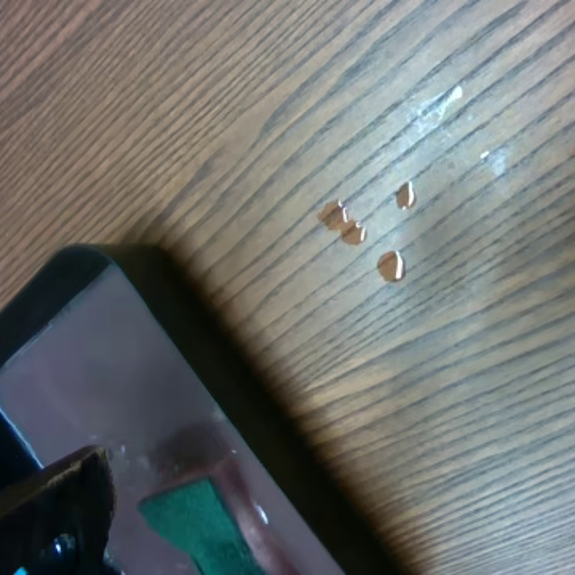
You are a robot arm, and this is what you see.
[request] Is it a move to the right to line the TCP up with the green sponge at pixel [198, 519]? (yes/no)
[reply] No.
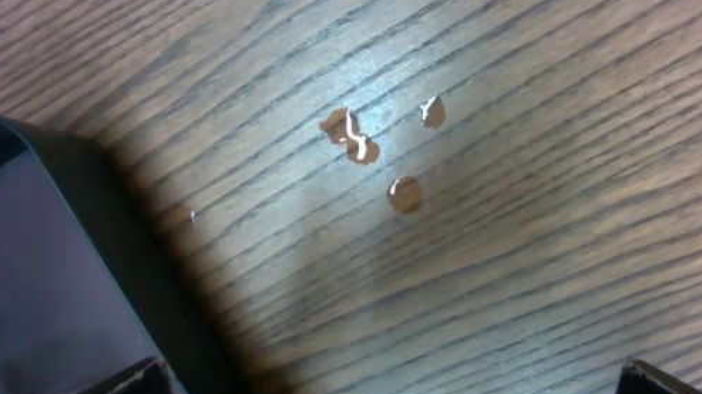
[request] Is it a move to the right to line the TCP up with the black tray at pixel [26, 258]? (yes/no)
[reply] No.
